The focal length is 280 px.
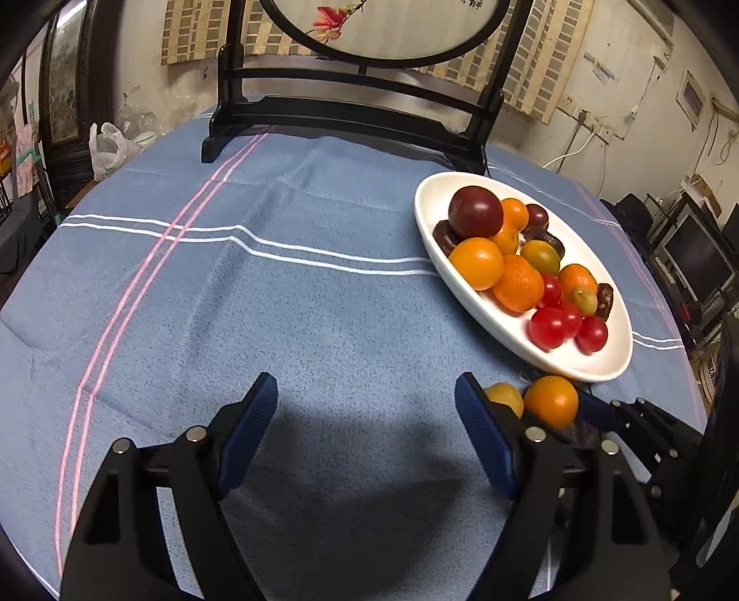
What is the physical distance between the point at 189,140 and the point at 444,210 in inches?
13.83

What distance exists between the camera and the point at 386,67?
0.25 metres

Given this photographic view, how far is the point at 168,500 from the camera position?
85 millimetres

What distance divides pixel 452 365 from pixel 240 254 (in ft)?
0.53

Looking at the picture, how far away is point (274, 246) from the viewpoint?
7.71 inches

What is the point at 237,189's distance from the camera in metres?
0.23

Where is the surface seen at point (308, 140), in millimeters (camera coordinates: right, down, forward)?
(-74, -213, 320)

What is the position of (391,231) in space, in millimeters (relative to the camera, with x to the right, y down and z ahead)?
(23, -62, 237)

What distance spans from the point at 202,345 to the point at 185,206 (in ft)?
0.47

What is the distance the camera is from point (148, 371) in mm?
121

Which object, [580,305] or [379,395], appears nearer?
[379,395]

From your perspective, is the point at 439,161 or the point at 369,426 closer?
the point at 369,426

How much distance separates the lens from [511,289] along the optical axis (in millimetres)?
176

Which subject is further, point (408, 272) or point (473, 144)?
point (473, 144)

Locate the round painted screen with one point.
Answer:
(393,23)

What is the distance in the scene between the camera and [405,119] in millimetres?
309

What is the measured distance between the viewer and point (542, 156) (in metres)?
0.88

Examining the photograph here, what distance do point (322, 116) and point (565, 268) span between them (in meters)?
0.33
